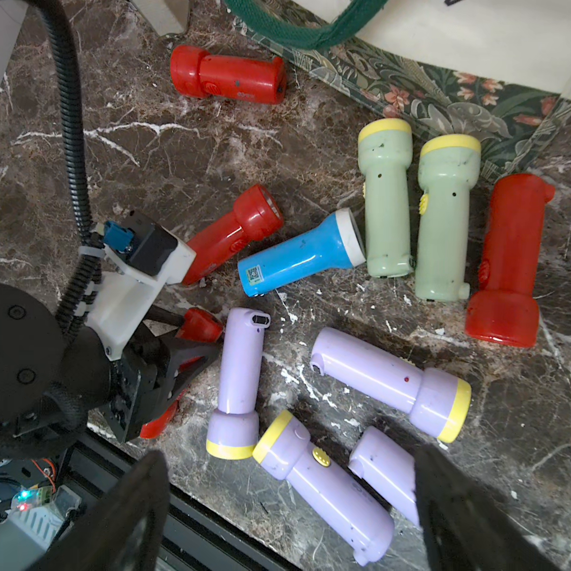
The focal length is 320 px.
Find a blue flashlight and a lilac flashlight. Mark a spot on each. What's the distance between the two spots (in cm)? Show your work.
Blue flashlight: pixel (329, 246), depth ~ 26.7 cm
Lilac flashlight: pixel (297, 462), depth ~ 25.7 cm
Difference in the image plane ~ 16.5 cm
Depth difference = 26.7 - 25.7 = 1.0 cm
Distance = sqrt(difference in the image plane**2 + depth difference**2) = sqrt(16.5**2 + 1.0**2) = 16.5 cm
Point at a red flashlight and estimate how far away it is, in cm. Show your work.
Pixel: (503, 312)
Opposite edges: (499, 342), (522, 174)
Size in the image = sqrt((522 - 499)**2 + (342 - 174)**2) = 170 px
Actual size ~ 12.0 cm
Depth = focal length * actual size / size in the image = 320 * 12.0 / 170 = 22.6 cm
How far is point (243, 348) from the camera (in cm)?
28.7
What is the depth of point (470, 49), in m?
0.19
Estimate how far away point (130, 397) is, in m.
0.22
